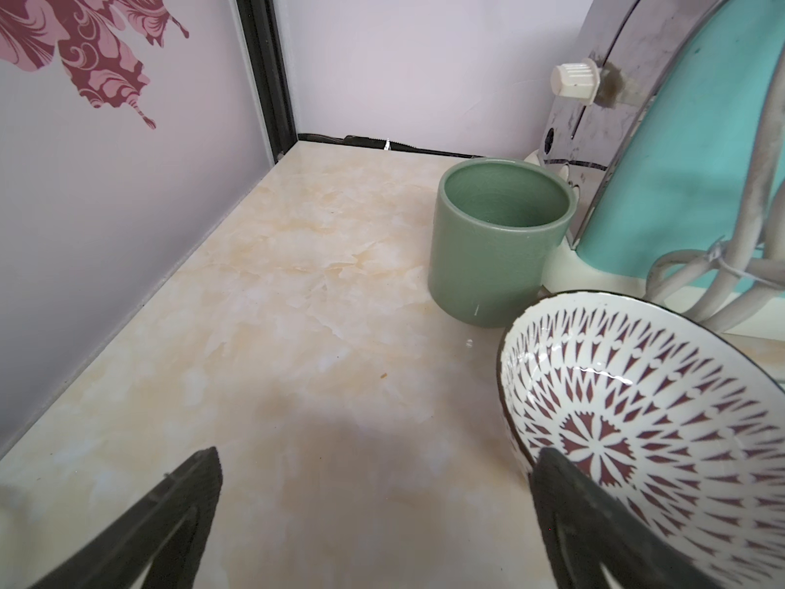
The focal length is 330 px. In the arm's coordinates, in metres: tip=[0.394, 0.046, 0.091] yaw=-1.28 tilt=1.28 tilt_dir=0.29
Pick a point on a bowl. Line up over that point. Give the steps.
Bowl: pixel (634, 432)
Going straight down, the gripper lands at: (374, 538)
Offset right in the picture ≈ 0.125 m
Offset up in the picture ≈ 0.033 m
Picture right, in the arm's axes = (cos(yaw), sin(yaw)) = (cos(-1.28), sin(-1.28)) = (0.287, -0.958)
Picture up, in the arm's axes = (-sin(yaw), cos(yaw)) = (0.958, 0.287)
Move = offset right × picture right + offset up × picture up = 0.125 × (0.287, -0.958) + 0.033 × (0.958, 0.287) = (0.067, -0.110) m
New position = tip + move = (0.394, 0.046) + (0.067, -0.110) = (0.461, -0.064) m
Length of the move = √(0.067² + (-0.110)²) = 0.129 m
Lined up to begin with (within 0.02 m)? 0.129 ≥ 0.02, so no
